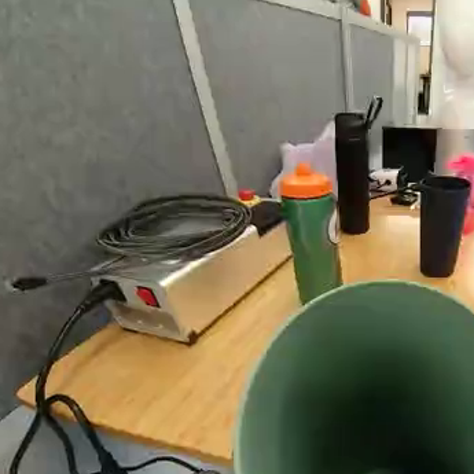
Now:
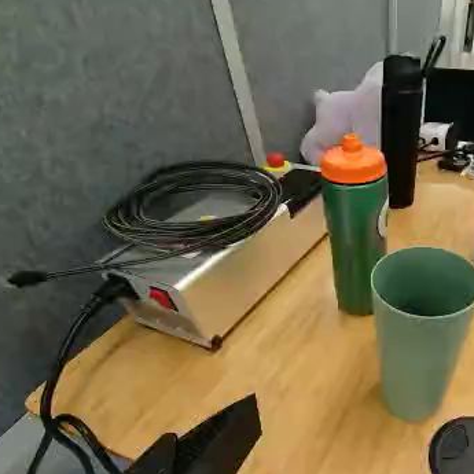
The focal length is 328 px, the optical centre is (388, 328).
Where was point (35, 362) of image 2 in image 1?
[26, 363]
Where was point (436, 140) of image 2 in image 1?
[388, 182]
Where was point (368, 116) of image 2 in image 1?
[326, 162]
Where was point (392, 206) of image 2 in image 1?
[348, 230]
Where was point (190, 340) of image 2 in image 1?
[169, 337]
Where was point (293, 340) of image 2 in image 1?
[261, 334]
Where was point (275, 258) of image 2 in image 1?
[245, 271]
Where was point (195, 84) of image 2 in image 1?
[177, 135]
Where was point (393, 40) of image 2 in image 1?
[350, 105]
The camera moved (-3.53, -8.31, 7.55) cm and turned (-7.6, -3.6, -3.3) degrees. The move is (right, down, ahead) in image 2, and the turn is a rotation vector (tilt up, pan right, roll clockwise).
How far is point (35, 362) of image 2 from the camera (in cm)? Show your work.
Match in image 1: (26, 363)
Lens distortion: too large to triangulate
Depth by eye ~ 39.3 cm
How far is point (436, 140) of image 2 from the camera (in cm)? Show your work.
Match in image 1: (388, 182)
Lens distortion: small
Without the rotation = (388, 182) rotated by (7.6, 3.6, 3.3) degrees = (420, 127)
Shift in x = 420 - 436 = -16 px
Pixels from centre = 420 - 388 = 32 px
Depth = (focal length * move right - pixels from centre * move ahead) / shift = (328 * (-3.53) - 32 * 7.55) / (-16) = (-1157.84 - 241.6) / (-16) = -1399.44 / (-16) = 87.5 cm
